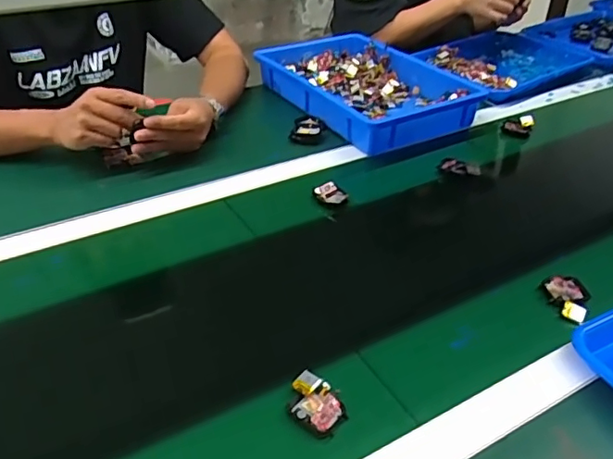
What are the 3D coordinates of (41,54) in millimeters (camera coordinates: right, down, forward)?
(-445, -294, 920)

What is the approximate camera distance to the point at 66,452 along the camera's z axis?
89.3 cm

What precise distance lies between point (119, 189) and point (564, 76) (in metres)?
0.892

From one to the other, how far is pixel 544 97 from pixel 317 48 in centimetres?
44.2

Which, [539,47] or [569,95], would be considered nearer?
[569,95]

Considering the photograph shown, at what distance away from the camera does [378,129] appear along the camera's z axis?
79.9 centimetres

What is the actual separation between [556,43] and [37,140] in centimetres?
110.9

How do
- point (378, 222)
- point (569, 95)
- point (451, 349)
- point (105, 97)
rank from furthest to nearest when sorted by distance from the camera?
point (378, 222)
point (569, 95)
point (105, 97)
point (451, 349)

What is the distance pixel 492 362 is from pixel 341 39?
2.612 feet

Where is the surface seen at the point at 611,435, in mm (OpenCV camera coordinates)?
(260, 176, 468)

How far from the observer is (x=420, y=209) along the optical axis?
4.686 feet

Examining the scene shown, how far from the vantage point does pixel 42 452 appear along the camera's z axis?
867 millimetres

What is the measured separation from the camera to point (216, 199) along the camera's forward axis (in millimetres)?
734

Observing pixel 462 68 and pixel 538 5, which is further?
pixel 538 5

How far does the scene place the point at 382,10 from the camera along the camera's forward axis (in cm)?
119.0

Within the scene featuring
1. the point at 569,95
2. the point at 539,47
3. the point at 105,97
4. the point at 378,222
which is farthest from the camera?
the point at 378,222

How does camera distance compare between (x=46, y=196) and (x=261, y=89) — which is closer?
(x=46, y=196)

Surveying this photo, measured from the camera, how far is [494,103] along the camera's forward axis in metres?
0.989

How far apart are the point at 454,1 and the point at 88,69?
73.4 centimetres

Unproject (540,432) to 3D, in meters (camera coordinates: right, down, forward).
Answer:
(0.191, 0.166, 0.449)

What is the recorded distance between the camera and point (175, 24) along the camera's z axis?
1018 mm

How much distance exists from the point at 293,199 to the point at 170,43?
490 mm

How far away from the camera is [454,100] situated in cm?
91.4
